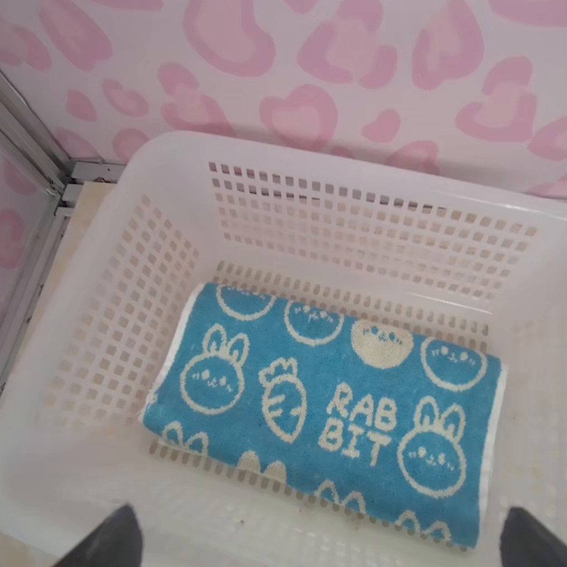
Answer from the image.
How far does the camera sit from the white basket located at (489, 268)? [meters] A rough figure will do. 0.30 meters
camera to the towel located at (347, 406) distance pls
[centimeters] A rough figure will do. 29 centimeters
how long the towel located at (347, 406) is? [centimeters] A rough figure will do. 26 centimeters
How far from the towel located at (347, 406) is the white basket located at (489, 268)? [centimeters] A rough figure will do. 15 centimeters
